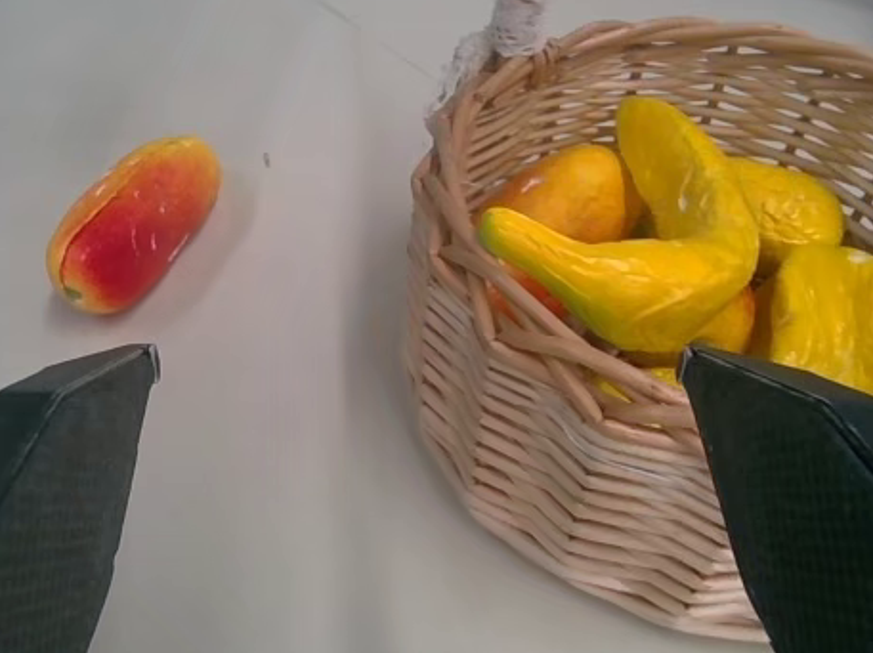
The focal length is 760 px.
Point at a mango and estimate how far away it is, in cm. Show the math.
Location: (123, 233)
Endpoints: (94, 184), (175, 257)
Size in pixels = sqrt((175 - 94)^2 + (257 - 184)^2) = 109 px
Physical size: about 4.3 cm
Distance = focal length * physical size / size in pixels = 760 * 4.3 / 109 = 30.0 cm
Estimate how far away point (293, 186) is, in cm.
38.1
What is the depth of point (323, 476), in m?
0.266
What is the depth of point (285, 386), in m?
0.295
